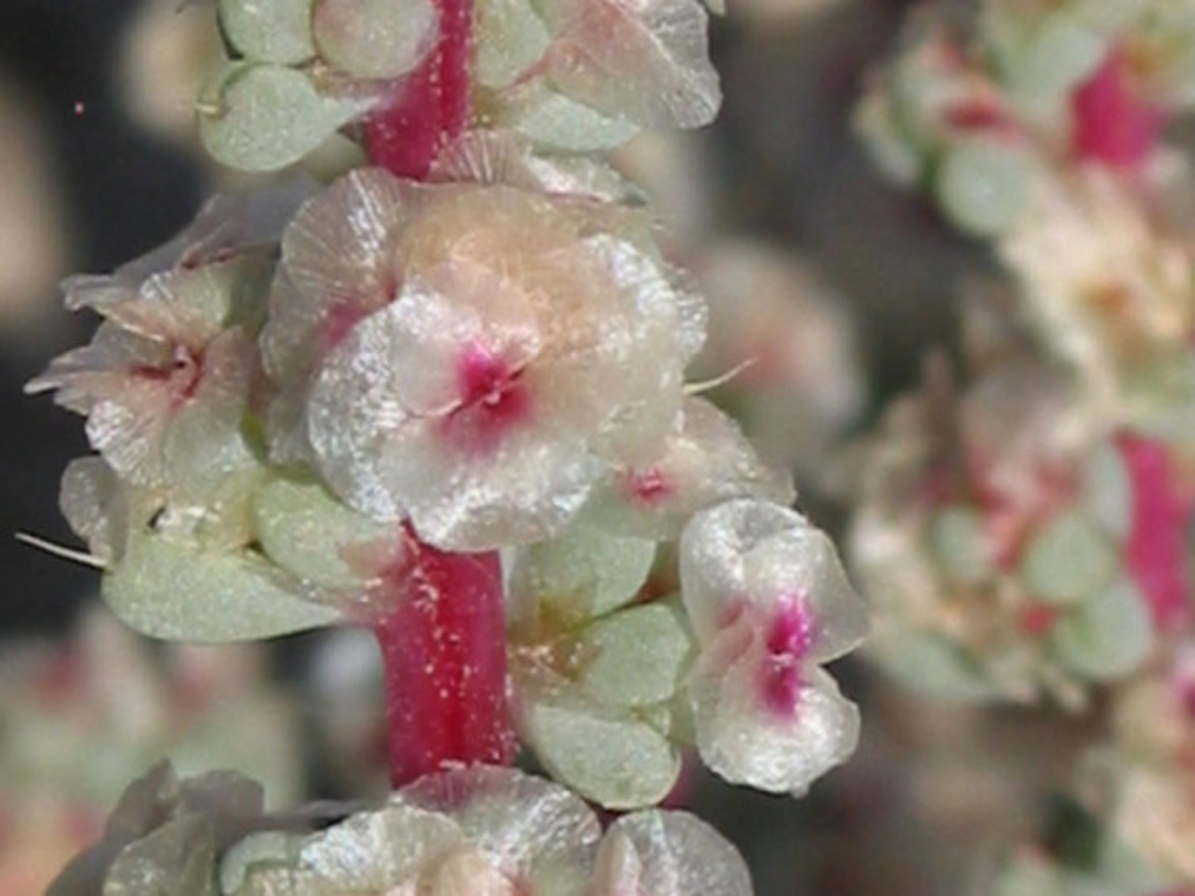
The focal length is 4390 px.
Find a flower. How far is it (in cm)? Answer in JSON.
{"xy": [474, 352], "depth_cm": 7.1}
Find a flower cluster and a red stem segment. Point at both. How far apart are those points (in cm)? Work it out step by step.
Flower cluster: at (461, 455), depth ~ 7.1 cm
Red stem segment: at (444, 663), depth ~ 7.4 cm
Gap across the image ~ 0.4 cm
Depth gap = 7.4 - 7.1 = 0.3 cm
Distance = sqrt(gap across the image**2 + depth gap**2) = sqrt(0.4**2 + 0.3**2) = 0.5 cm
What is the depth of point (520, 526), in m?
0.070
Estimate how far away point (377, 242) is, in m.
0.071
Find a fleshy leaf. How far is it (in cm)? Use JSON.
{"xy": [205, 594], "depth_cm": 7.5}
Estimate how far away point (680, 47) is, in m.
0.074
